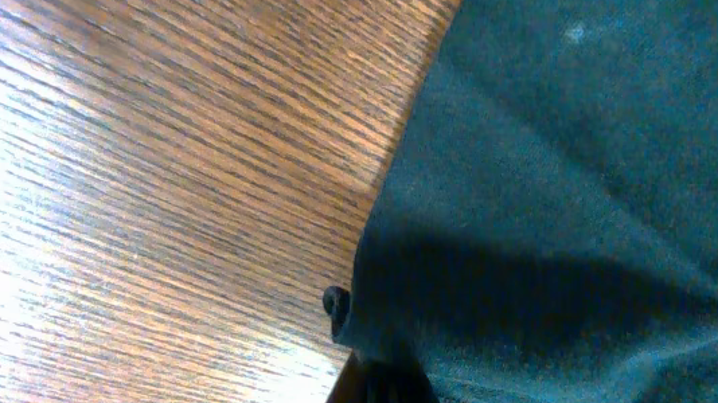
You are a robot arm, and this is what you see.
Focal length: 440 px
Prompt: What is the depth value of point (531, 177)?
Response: 8.1 cm

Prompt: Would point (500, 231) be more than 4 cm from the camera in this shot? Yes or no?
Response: yes

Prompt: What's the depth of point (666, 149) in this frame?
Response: 8.1 cm

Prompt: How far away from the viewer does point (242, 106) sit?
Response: 7.3 cm

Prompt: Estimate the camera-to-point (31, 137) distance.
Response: 7.2 cm

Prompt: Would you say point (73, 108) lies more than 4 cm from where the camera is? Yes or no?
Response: yes

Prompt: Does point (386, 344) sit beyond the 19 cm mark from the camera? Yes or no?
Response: no

